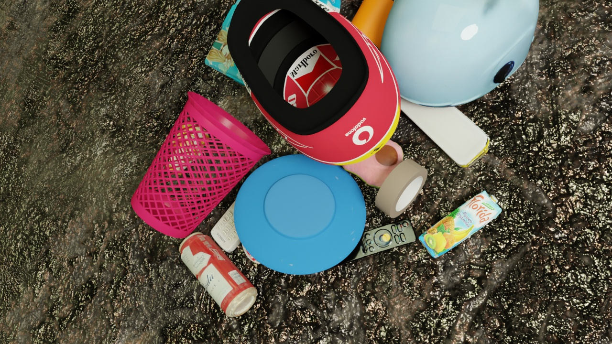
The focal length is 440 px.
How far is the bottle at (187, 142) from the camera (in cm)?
90.8
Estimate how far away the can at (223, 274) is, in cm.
80.1
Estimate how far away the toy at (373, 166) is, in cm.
74.7
